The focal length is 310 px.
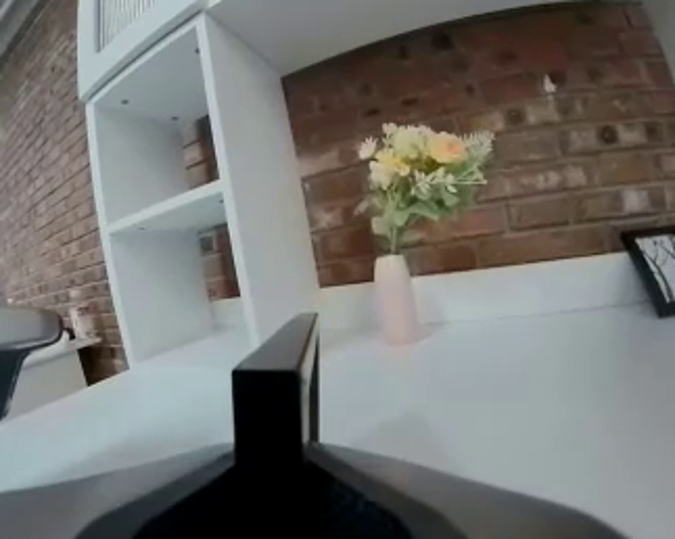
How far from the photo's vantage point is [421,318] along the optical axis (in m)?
0.527

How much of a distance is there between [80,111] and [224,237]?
2.680 ft

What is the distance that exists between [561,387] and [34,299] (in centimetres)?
185.2

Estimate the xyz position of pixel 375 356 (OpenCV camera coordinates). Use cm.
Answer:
(5.1, 11.4, 41.2)

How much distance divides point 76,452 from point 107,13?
685 mm

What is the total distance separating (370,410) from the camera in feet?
0.926

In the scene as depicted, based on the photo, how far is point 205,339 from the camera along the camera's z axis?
0.570 m

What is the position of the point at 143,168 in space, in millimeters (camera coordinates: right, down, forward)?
(-363, -200, 514)

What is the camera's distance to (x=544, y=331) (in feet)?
1.317

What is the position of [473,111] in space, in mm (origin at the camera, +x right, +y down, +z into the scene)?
(253, -285, 540)

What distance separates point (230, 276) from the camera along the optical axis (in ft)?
2.387

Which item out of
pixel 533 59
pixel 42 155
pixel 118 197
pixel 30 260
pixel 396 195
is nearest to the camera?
pixel 396 195

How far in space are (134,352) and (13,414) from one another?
0.657 metres

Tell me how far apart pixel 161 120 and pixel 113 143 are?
135 millimetres

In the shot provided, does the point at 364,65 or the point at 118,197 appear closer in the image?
the point at 118,197

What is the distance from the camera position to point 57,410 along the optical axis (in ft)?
0.972

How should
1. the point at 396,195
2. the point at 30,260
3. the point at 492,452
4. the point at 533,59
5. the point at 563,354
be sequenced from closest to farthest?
the point at 492,452, the point at 563,354, the point at 396,195, the point at 533,59, the point at 30,260

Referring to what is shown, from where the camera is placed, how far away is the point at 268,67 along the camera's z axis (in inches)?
19.52

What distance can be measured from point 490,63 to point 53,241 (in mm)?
1533

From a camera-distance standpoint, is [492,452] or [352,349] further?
[352,349]

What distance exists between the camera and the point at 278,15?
38.2 cm

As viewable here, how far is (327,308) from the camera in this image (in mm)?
572
